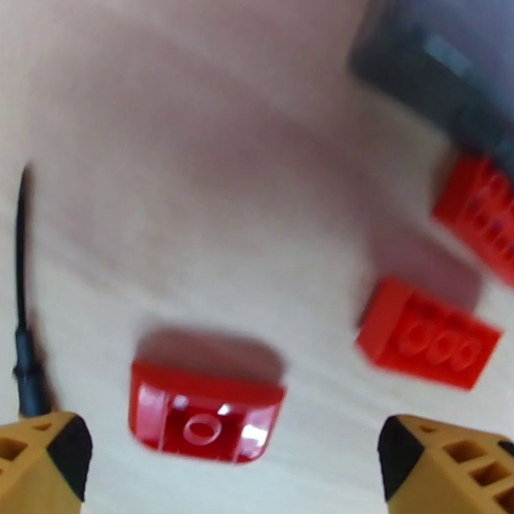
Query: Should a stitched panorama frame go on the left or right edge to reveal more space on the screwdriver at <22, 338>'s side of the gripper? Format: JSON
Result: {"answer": "left"}
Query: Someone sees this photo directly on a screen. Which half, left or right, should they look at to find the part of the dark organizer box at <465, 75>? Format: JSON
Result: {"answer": "right"}
